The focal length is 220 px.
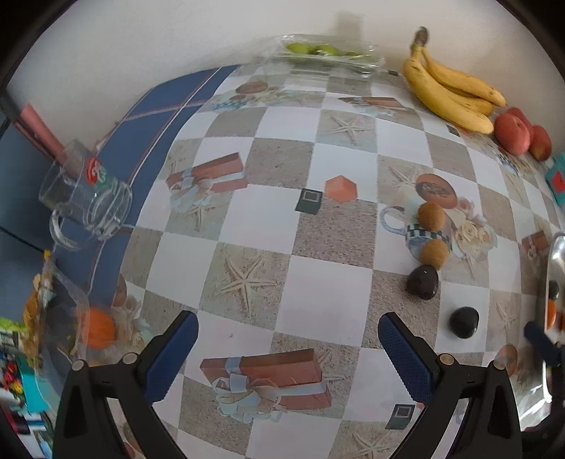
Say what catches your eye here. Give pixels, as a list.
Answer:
- orange [98, 328]
- glass mug [87, 200]

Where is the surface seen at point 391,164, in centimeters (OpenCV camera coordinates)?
(10.7, -8.5, 19.1)

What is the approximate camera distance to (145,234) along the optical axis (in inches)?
7.79

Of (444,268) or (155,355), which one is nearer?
(155,355)

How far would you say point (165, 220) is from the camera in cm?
20.0

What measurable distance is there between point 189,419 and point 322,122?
33.1 cm

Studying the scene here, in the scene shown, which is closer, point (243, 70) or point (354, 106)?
point (354, 106)

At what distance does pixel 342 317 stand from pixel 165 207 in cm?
20.5

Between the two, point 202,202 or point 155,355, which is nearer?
point 155,355

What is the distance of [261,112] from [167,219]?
0.563ft

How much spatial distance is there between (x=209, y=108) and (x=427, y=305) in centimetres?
35.4

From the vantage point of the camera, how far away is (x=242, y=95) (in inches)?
10.29

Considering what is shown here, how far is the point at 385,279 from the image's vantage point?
157 millimetres

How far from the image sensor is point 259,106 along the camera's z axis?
23.8 cm

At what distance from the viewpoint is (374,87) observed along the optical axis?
246mm

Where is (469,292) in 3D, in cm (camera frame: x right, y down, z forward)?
(16.6, 4.0, 14.2)

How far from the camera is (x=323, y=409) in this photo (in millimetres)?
129

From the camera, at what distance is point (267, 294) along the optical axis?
0.164 m
